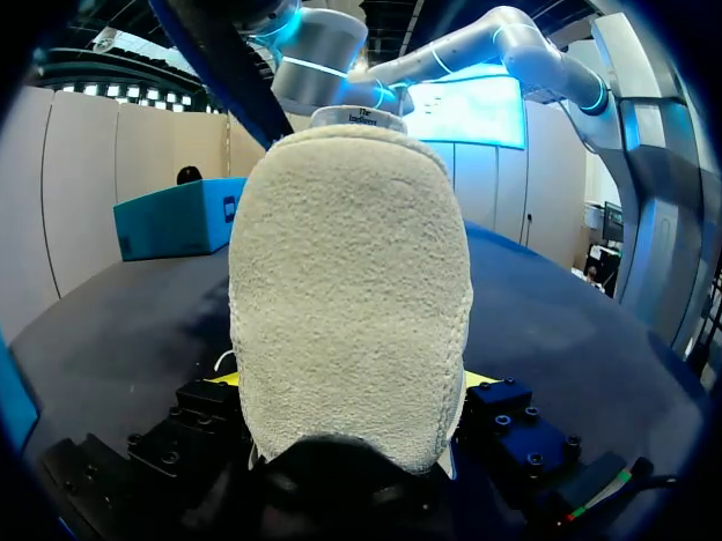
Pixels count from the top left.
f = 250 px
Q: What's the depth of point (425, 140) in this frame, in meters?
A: 1.558m
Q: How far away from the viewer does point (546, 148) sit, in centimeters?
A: 172.2cm
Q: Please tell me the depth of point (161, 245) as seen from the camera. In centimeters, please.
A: 38.0cm
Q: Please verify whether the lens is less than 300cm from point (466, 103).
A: yes
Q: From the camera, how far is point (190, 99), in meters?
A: 2.851m
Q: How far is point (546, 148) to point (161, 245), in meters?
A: 2.926m
